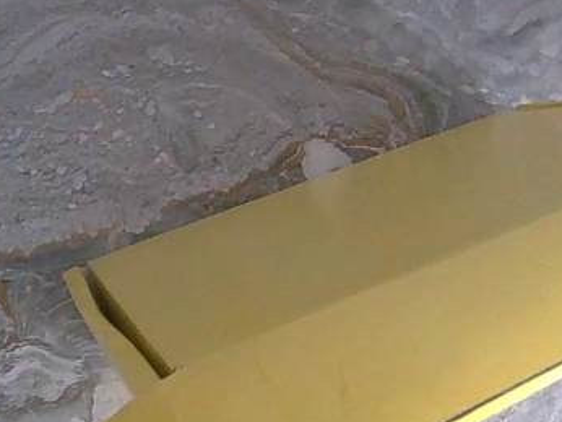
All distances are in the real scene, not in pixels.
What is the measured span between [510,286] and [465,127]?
0.549 ft

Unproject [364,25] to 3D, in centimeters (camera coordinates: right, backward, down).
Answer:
(3.4, -27.4, -7.7)

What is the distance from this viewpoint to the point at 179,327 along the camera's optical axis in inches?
5.29

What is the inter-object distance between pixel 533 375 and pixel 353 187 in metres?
0.125

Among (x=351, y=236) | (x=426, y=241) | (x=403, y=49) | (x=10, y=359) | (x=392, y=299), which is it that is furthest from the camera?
(x=403, y=49)

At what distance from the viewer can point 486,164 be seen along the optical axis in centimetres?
19.8

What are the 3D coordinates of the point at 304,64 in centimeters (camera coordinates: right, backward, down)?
(0.9, -26.3, -5.9)

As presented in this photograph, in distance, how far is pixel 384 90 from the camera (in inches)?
10.85

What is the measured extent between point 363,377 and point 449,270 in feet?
0.106

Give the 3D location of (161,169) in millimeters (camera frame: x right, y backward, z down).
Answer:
(-45, -239, -15)

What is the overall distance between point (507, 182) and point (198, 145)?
0.117 m

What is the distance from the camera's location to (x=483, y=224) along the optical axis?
0.144 m

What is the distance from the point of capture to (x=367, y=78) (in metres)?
0.273

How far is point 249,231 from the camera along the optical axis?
20.2 cm

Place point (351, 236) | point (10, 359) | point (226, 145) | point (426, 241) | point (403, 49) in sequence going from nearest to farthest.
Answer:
point (426, 241) < point (351, 236) < point (10, 359) < point (226, 145) < point (403, 49)

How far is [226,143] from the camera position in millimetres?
249

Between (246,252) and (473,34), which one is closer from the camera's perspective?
(246,252)

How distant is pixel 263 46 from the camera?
0.257 metres

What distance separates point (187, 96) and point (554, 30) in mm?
179

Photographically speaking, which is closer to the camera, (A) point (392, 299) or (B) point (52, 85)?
(A) point (392, 299)

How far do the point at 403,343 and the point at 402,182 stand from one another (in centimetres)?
10.5

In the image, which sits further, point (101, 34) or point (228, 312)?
point (101, 34)

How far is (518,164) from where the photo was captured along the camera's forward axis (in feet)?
0.610
